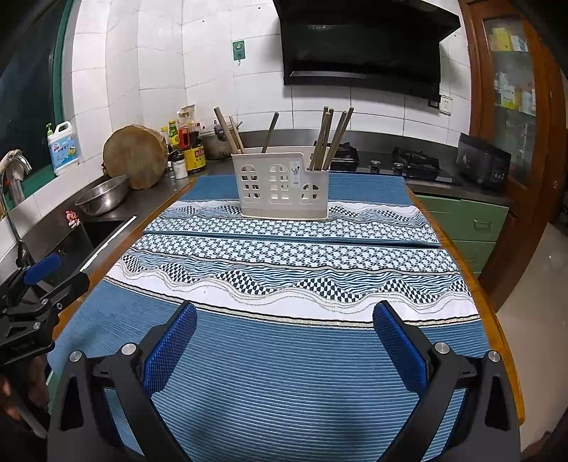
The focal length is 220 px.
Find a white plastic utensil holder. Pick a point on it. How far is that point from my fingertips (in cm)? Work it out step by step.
Where the fingertips would meet: pixel (284, 302), depth ≈ 12.9 cm
White plastic utensil holder: pixel (277, 186), depth ≈ 42.6 cm
Ahead = object depth - fingertip depth = 42.6 - 12.9 = 29.7 cm
Right of the fingertips ≈ -1.3 cm
Down from the fingertips ≈ -14.6 cm
Total distance = √(ahead² + right² + down²) = √(29.7² + (-1.3)² + (-14.6)²) = 33.1 cm
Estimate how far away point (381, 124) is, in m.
1.033
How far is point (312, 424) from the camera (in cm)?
15.5
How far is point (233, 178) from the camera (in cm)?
68.1
